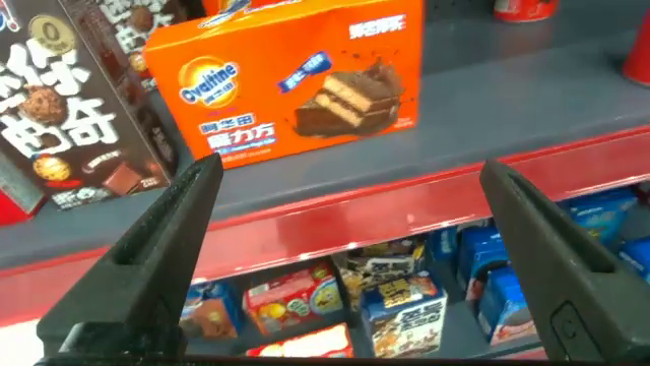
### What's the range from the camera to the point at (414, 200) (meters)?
About 0.234 m.

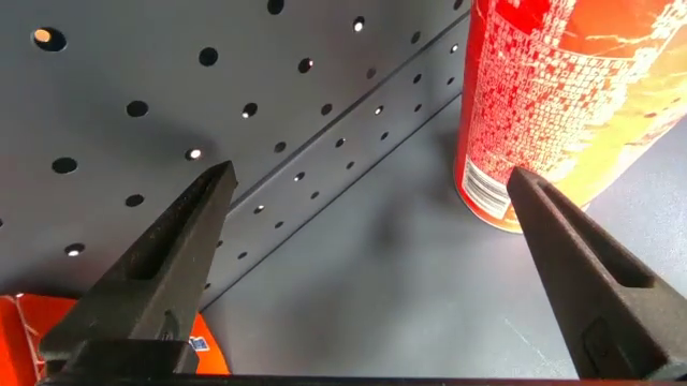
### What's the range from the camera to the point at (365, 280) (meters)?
About 0.183 m.

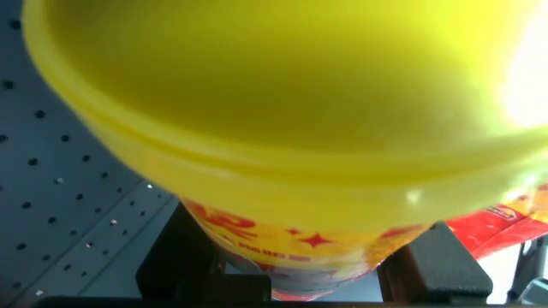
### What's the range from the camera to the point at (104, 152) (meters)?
About 0.233 m.

